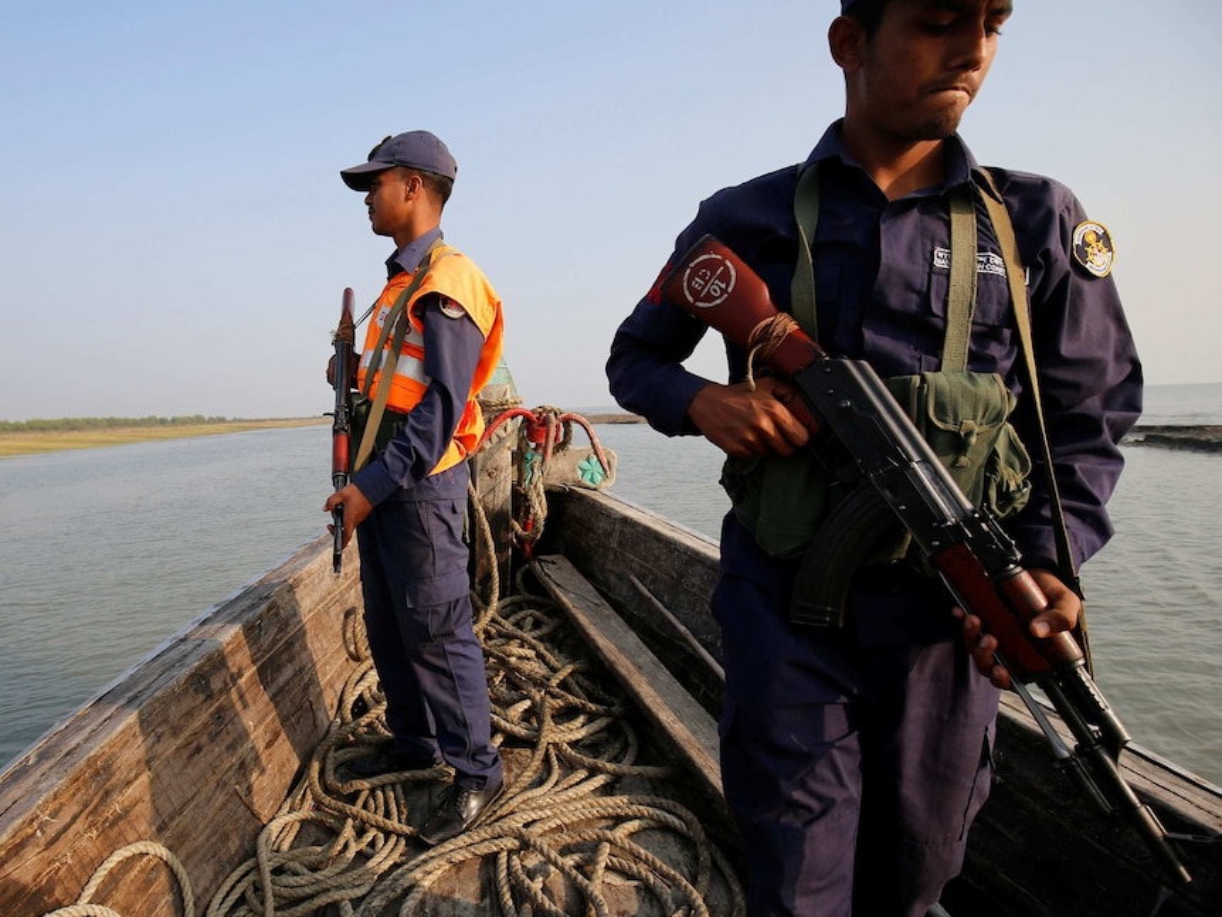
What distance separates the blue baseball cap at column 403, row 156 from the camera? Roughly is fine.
6 feet
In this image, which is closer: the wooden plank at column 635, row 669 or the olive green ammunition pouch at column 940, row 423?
The olive green ammunition pouch
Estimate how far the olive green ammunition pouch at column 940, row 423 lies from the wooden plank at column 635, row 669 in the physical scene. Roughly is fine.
4 feet
